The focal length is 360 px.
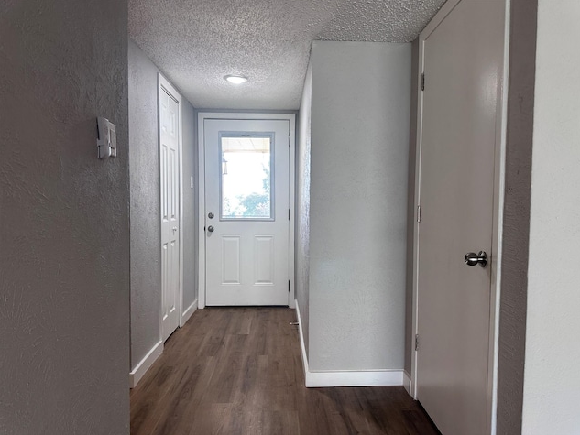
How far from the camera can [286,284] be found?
3.72m

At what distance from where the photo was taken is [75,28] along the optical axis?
2.91 ft

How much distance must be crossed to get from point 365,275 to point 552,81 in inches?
52.2

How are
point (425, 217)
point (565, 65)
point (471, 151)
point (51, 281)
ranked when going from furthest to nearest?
point (425, 217) > point (471, 151) > point (565, 65) > point (51, 281)

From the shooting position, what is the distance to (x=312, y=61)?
2.02m

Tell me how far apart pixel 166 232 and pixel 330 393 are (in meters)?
1.62

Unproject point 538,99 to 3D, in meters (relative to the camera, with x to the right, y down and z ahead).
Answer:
(0.71, -0.34, 1.02)

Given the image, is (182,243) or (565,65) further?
(182,243)

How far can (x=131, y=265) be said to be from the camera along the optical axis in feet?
6.64

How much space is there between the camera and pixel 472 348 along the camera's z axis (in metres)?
1.36

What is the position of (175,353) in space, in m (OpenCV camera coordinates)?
(-0.81, 0.97, 2.54)

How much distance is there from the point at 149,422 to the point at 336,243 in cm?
131

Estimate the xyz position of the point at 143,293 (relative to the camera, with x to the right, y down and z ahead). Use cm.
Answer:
(-91, 47, 223)

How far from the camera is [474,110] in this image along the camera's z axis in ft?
4.46

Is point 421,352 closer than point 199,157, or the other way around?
point 421,352

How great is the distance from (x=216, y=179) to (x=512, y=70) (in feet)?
9.45

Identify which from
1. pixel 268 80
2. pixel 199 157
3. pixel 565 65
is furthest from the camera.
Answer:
pixel 199 157

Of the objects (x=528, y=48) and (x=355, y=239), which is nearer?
(x=528, y=48)

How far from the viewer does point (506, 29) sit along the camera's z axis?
1.16 metres

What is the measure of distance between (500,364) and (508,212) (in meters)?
0.51

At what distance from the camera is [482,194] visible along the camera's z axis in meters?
1.30

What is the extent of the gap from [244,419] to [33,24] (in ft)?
5.76

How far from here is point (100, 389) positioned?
104 centimetres
